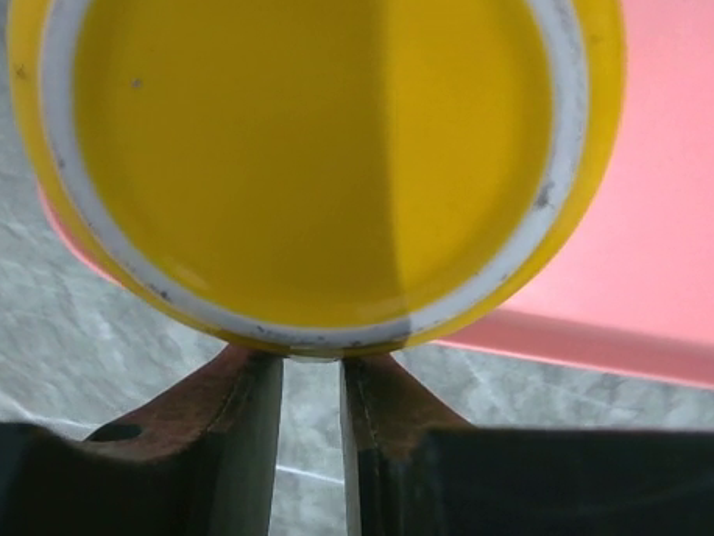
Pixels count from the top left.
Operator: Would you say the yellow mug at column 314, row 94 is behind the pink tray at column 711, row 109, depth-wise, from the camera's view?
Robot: No.
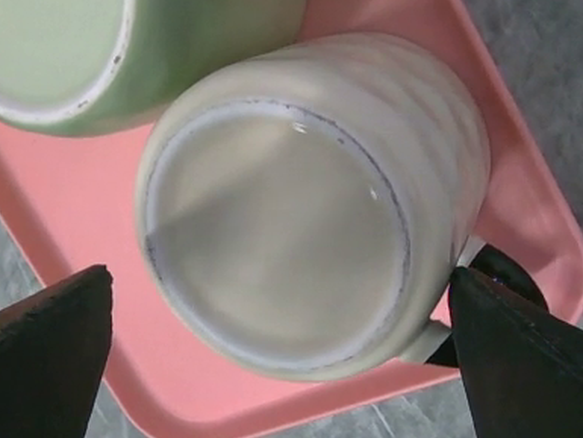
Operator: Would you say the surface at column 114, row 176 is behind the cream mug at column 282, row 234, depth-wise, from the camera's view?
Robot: Yes.
